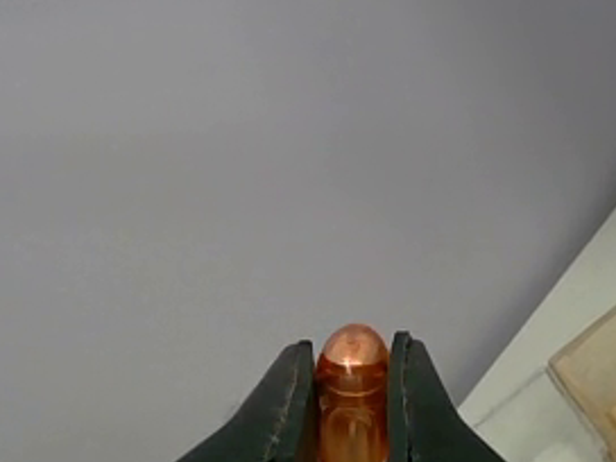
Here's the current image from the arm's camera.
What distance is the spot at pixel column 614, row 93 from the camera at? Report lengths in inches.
Roughly 34.3 inches.

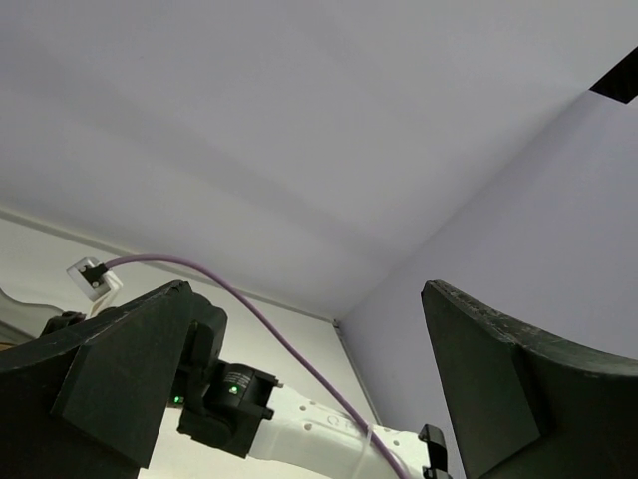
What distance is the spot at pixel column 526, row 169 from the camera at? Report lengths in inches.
Roughly 39.0 inches.

